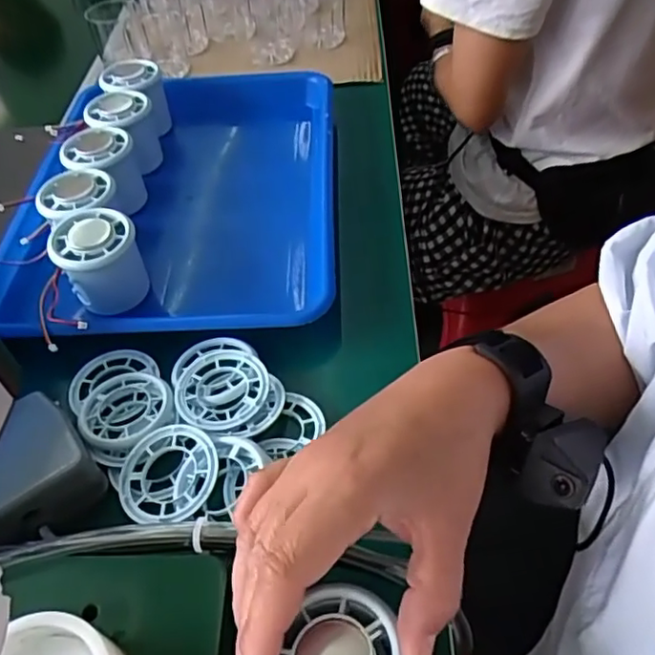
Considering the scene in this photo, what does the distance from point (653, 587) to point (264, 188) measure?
409 millimetres

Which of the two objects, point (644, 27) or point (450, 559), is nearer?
point (450, 559)

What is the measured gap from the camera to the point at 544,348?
0.33 m

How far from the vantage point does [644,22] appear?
0.59 metres

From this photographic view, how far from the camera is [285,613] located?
0.20m

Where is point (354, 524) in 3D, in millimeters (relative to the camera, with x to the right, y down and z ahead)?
(10, 72, 216)

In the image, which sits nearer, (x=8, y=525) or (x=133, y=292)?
(x=8, y=525)

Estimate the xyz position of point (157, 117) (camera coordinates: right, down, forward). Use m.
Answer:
(-0.155, -0.191, 0.541)

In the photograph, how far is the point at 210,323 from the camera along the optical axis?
1.268ft

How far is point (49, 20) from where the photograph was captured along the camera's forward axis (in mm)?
1663

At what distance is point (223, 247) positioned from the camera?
47.4 cm

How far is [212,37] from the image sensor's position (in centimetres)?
69.2

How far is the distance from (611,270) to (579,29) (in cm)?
35.2

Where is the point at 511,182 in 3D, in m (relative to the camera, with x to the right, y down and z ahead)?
(0.229, -0.180, 0.742)

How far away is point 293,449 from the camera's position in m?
0.35

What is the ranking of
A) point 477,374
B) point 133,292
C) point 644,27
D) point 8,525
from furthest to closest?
1. point 644,27
2. point 133,292
3. point 8,525
4. point 477,374

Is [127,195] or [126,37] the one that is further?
[126,37]

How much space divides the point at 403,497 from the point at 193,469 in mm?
151

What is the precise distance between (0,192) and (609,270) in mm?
493

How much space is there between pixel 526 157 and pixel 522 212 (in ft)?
0.22

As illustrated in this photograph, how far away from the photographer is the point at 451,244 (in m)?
0.82

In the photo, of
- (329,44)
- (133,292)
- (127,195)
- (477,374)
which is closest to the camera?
(477,374)

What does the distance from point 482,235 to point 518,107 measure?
0.540 ft
